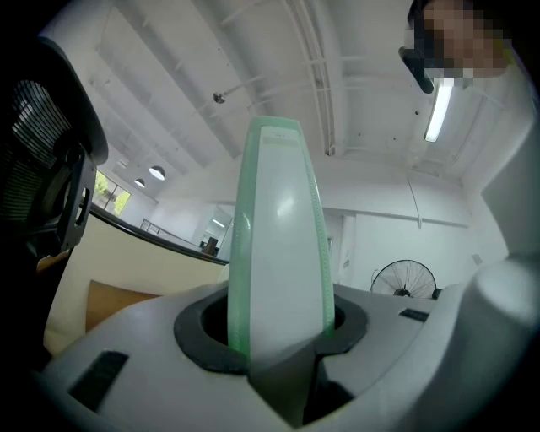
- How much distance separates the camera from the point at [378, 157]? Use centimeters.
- Looks like 185.2 centimeters.
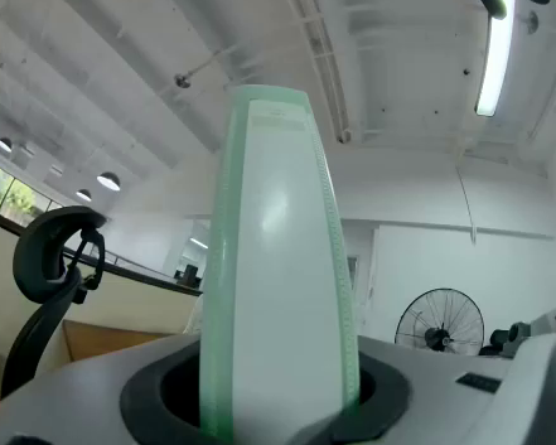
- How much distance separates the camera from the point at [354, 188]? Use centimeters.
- Looks like 223.9 centimeters.
